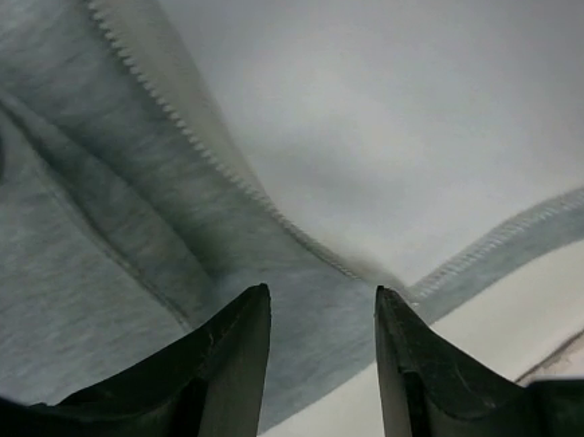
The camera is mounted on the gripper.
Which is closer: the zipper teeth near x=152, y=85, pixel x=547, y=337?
The zipper teeth near x=152, y=85.
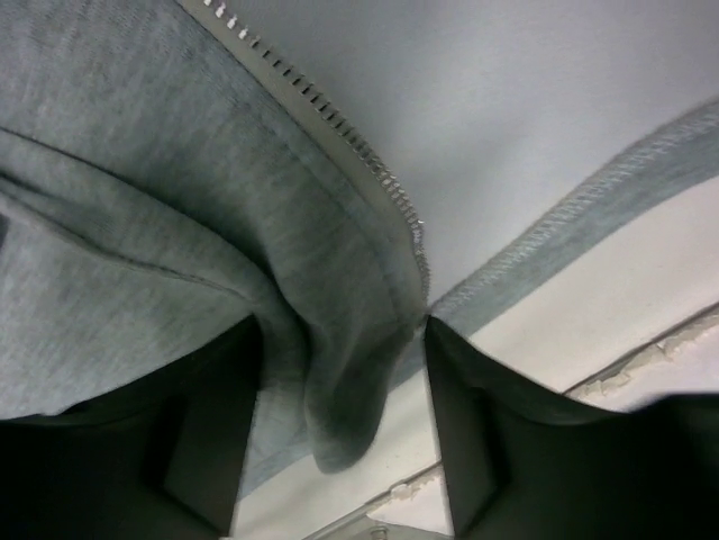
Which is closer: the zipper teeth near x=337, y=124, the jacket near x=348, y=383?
The zipper teeth.
